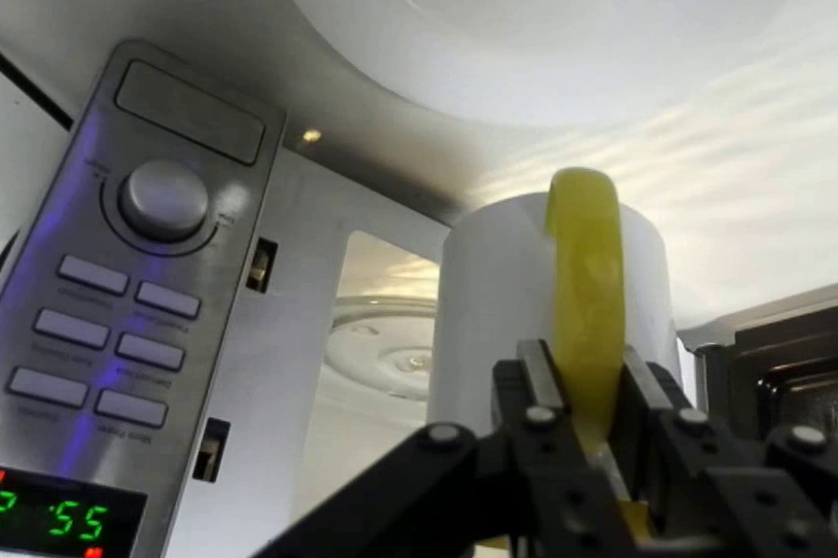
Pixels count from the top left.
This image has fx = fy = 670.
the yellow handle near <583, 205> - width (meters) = 0.016
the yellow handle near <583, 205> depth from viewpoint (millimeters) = 170
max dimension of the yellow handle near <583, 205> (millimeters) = 74
